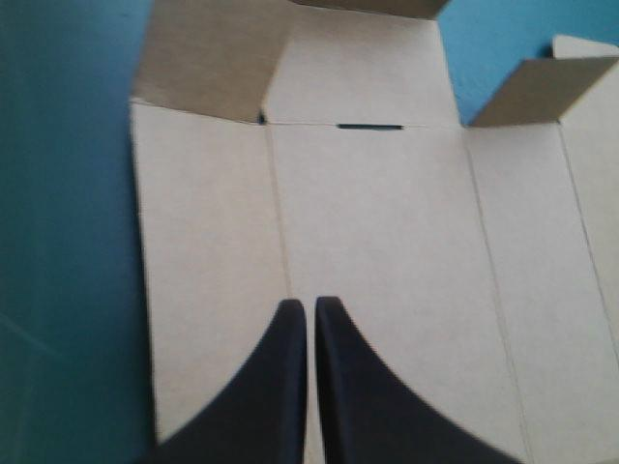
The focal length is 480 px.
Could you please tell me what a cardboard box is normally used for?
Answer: It is normally used for packing, storing or shipping things.
How far away along the pointing direction is the box located at (387, 242) from the gripper fingertips, in centimetres?
Answer: 24.2 centimeters
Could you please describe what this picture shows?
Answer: A partly unfolded, light-coloured cardboard box lies on a dark blue-green surface, with the dark tips of a gripper in front of it.
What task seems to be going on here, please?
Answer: The gripper seems to be folding a flat piece of cardboard into a box.
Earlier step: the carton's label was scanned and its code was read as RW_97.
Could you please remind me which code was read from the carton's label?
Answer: The code was RW_97.
